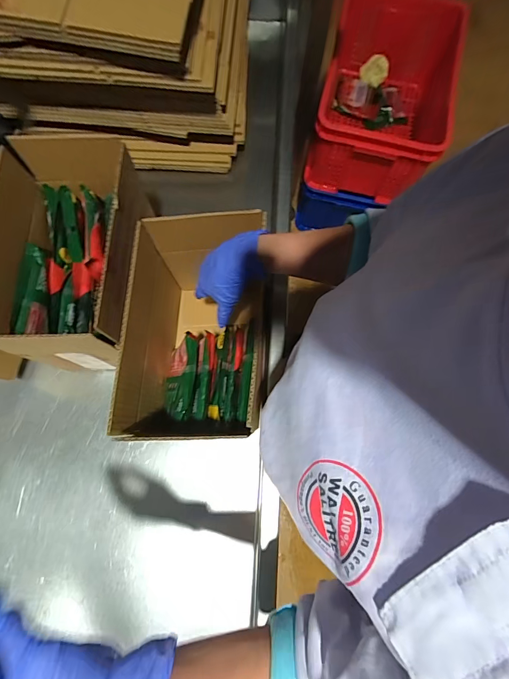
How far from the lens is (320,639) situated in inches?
10.56

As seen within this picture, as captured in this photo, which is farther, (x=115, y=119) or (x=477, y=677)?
(x=115, y=119)

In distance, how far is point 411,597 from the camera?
0.174 metres

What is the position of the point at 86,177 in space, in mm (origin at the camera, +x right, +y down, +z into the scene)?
(-258, -247, 558)

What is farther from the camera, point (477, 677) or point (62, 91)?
point (62, 91)

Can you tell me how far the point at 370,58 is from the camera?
1.202 meters

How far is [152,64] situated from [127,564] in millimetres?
761

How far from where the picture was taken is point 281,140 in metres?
1.124

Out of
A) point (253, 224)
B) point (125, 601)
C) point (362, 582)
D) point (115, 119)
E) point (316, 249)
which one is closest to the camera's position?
point (362, 582)

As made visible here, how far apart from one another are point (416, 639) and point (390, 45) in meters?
1.475

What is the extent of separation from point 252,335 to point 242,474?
0.270 m

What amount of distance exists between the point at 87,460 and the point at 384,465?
564mm

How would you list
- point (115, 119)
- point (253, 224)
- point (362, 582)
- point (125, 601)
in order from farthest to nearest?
point (115, 119), point (125, 601), point (253, 224), point (362, 582)

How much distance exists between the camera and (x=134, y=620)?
526 mm

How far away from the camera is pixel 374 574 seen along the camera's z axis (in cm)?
19.7

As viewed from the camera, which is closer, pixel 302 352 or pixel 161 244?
pixel 302 352

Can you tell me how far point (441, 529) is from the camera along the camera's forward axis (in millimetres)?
178

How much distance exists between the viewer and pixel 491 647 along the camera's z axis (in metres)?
0.148

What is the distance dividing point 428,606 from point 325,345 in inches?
6.72

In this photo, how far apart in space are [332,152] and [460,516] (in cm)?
112.2

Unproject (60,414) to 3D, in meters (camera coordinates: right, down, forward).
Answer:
(-0.352, 0.138, 0.641)

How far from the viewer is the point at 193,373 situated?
49.4 cm

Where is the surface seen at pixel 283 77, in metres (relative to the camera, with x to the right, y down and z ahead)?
(0.075, -0.671, 0.942)
